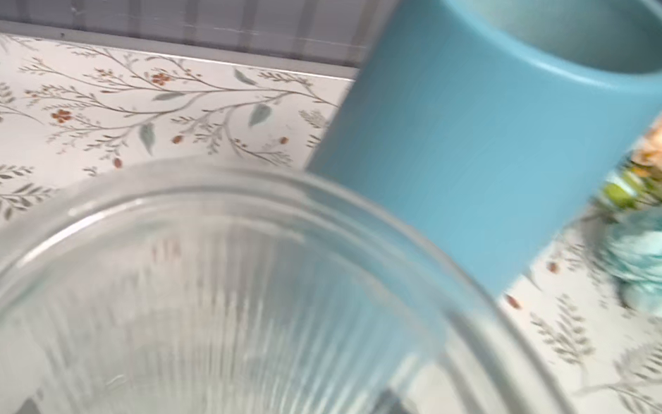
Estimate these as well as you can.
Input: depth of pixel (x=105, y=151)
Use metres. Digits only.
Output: 0.329
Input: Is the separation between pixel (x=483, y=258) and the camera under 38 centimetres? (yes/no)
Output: Yes.
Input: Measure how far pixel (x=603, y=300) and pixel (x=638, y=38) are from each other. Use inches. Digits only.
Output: 10.8
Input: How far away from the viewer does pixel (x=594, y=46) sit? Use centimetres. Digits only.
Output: 16.8
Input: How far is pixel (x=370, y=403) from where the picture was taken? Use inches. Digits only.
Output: 3.9
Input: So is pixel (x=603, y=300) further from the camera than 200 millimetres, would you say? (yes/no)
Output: Yes.
